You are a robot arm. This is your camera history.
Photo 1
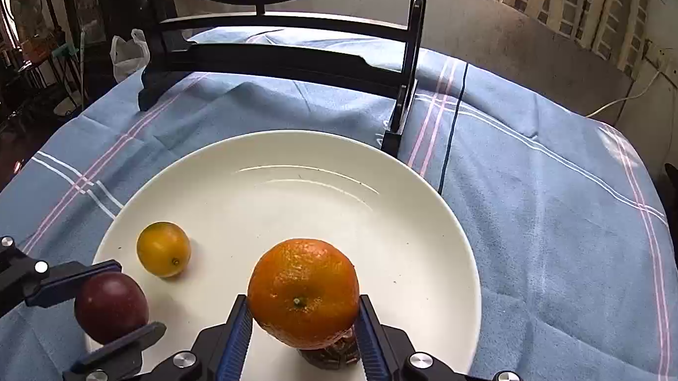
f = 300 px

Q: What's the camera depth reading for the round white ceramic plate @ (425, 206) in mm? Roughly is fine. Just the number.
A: 203
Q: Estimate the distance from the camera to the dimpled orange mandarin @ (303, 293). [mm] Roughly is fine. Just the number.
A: 101
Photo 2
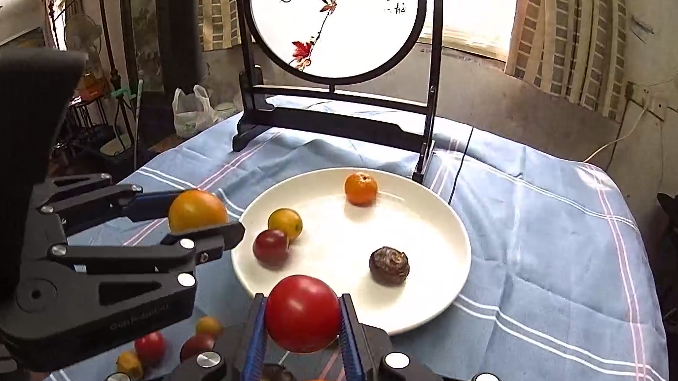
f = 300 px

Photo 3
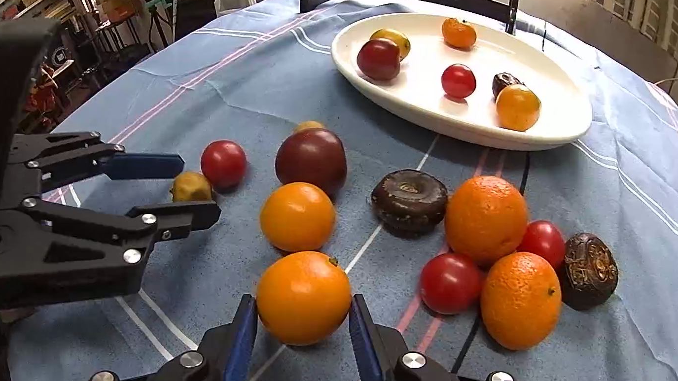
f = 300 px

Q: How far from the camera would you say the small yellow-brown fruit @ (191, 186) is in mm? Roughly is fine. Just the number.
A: 173
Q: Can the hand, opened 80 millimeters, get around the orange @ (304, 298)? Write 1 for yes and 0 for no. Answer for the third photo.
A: 1
